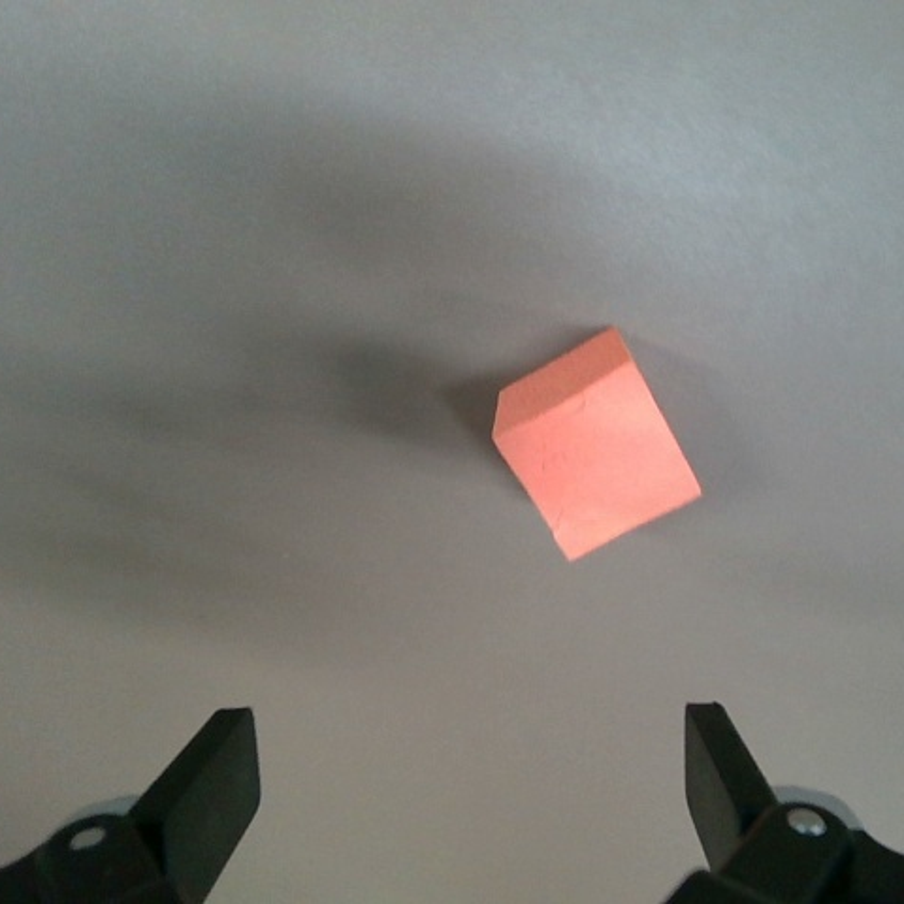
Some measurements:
[request] Looking at this photo, what's the depth of the block? (Use "none" if it's out of view.)
[reply] The block appears at a camera distance of 27.5 cm.
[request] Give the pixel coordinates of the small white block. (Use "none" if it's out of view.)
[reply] none
